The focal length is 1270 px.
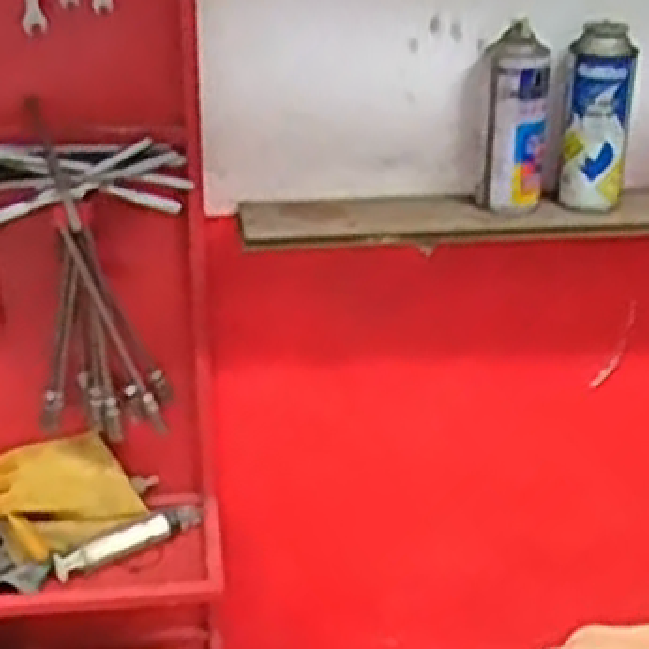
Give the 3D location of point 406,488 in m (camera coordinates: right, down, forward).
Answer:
(0.099, 0.199, 1.529)

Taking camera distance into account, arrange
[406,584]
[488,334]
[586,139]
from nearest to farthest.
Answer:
[586,139] < [488,334] < [406,584]

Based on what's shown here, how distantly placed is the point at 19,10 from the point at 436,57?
0.39m

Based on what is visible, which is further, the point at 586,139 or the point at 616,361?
the point at 616,361

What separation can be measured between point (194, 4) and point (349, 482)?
2.009 feet

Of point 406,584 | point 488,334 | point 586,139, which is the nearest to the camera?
point 586,139

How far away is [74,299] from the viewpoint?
1230 mm

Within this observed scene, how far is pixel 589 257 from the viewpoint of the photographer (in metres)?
1.31

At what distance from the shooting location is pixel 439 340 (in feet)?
4.58

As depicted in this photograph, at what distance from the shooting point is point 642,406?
57.00 inches

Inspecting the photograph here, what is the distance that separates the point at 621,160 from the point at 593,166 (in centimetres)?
3.9

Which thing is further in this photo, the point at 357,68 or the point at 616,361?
the point at 616,361

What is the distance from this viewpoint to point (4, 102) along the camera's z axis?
46.77 inches

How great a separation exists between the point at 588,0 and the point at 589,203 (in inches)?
7.73

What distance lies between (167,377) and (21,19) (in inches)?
15.38

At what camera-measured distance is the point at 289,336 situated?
1393mm

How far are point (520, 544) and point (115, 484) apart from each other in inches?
20.76

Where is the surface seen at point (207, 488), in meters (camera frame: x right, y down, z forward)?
(-0.129, 0.180, 1.393)

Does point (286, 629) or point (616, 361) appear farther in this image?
point (286, 629)

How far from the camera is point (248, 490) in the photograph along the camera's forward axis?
59.31 inches

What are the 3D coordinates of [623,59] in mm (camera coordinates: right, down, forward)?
(286, -253, 1216)

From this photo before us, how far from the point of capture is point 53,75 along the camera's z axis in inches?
46.32

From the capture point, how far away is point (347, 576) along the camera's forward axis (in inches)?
62.12
